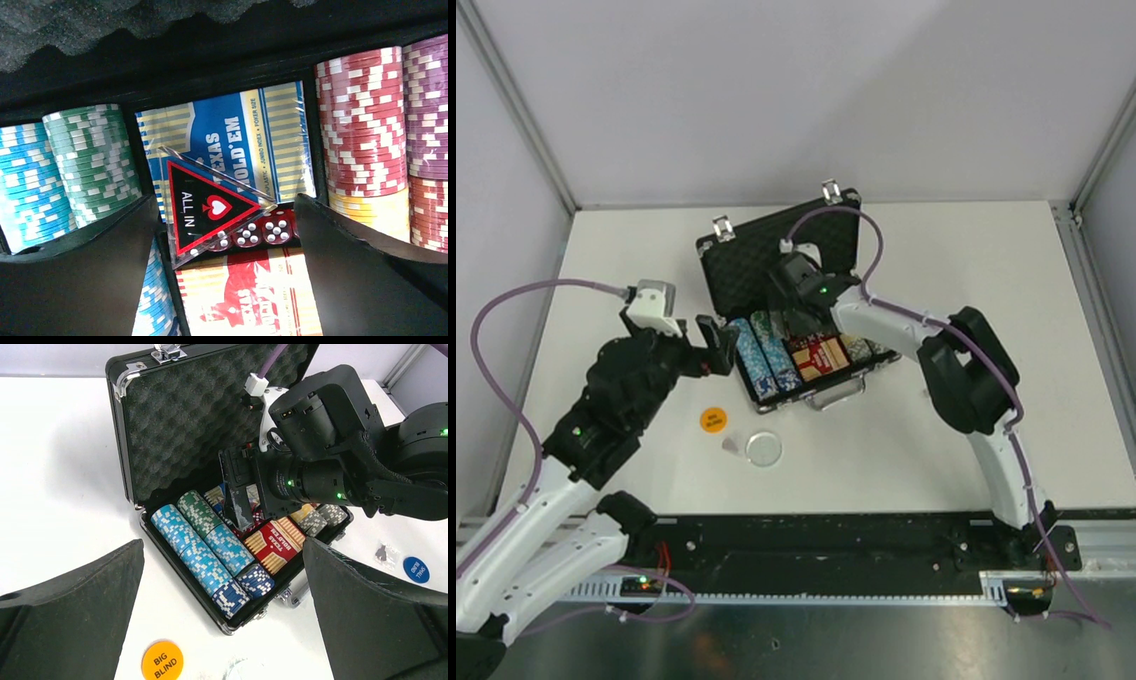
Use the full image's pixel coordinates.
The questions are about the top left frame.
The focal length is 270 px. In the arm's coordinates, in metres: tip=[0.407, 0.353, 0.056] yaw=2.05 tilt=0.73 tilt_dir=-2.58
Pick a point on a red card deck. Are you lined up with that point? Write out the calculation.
Red card deck: at (244, 294)
Going straight down, the gripper lands at: (225, 200)
Gap right in the picture ~ 0.010 m
Gap up in the picture ~ -0.063 m
Picture right, in the arm's axes = (cos(yaw), sin(yaw)) = (cos(2.05), sin(2.05)) = (-0.461, 0.887)
Picture up, in the arm's axes = (-sin(yaw), cos(yaw)) = (-0.887, -0.461)
Move = gap right * picture right + gap up * picture up = 0.010 * (-0.461, 0.887) + (-0.063) * (-0.887, -0.461) = (0.051, 0.038) m
Goal = tip + move = (0.407, 0.353) + (0.051, 0.038) = (0.458, 0.391) m
Length of the move = sqrt(0.051**2 + 0.038**2) = 0.064 m
Lined up (within 0.02 m)? 0.064 >= 0.02, so no
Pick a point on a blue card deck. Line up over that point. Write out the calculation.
Blue card deck: at (265, 140)
Going straight down, the gripper lands at: (225, 200)
Gap right in the picture ~ 0.022 m
Gap up in the picture ~ 0.033 m
Picture right, in the arm's axes = (cos(yaw), sin(yaw)) = (cos(2.05), sin(2.05)) = (-0.461, 0.887)
Picture up, in the arm's axes = (-sin(yaw), cos(yaw)) = (-0.887, -0.461)
Move = gap right * picture right + gap up * picture up = 0.022 * (-0.461, 0.887) + 0.033 * (-0.887, -0.461) = (-0.039, 0.004) m
Goal = tip + move = (0.407, 0.353) + (-0.039, 0.004) = (0.368, 0.357) m
Length of the move = sqrt((-0.039)**2 + 0.004**2) = 0.039 m
Lined up before moving (within 0.02 m)? 0.039 >= 0.02, so no
